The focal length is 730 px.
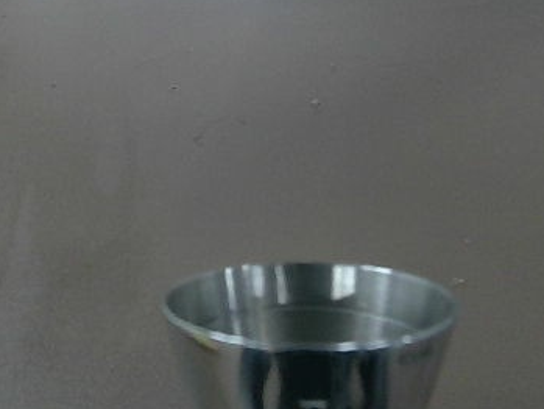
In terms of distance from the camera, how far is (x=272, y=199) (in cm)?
37.9

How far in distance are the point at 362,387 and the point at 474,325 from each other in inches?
8.09

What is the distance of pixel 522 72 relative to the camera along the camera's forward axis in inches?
17.51

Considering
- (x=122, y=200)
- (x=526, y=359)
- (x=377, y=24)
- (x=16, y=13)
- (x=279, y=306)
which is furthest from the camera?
(x=16, y=13)

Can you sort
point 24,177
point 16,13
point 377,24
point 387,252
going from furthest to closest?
1. point 16,13
2. point 377,24
3. point 24,177
4. point 387,252

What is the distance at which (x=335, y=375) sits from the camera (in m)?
0.103

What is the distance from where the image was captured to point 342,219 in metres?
0.359

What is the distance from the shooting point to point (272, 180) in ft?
1.288

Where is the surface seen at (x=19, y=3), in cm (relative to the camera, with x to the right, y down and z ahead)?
(-23.6, -18.7, 66.2)

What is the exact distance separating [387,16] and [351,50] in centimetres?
5.6

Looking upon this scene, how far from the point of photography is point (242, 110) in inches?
17.90

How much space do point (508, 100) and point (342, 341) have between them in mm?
321

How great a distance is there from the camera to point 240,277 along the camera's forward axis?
13.9cm

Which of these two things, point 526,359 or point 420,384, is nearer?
point 420,384

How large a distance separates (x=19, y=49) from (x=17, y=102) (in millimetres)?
96

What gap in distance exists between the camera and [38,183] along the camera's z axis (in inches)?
16.55

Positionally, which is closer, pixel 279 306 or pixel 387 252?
pixel 279 306

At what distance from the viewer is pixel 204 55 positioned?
1.712 ft

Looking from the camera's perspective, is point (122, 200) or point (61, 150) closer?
point (122, 200)

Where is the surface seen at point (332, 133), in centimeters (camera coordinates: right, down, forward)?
(3.5, -4.1, 42.0)

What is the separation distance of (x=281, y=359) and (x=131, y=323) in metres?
0.229

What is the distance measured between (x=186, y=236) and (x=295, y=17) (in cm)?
25.3

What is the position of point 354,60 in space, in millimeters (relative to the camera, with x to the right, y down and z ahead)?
(56, -97, 487)
